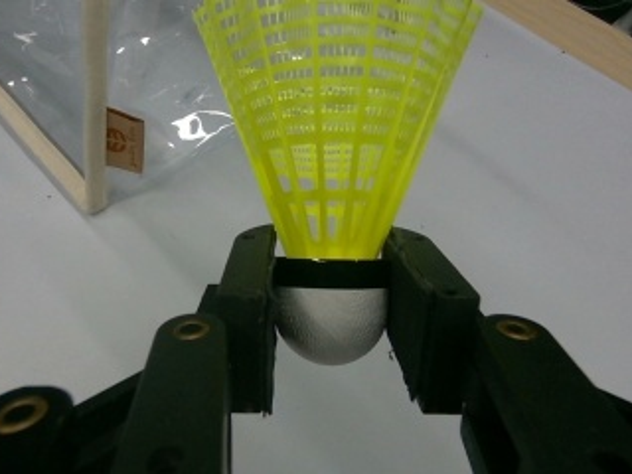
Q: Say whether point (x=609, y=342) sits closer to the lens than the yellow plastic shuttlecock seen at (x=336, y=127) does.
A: nope
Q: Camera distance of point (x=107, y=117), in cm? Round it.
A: The depth of point (x=107, y=117) is 19 cm.
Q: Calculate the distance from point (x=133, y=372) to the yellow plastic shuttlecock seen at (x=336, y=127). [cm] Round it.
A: A straight line from point (x=133, y=372) to the yellow plastic shuttlecock seen at (x=336, y=127) would be 16 cm long.
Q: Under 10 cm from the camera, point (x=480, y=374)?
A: yep
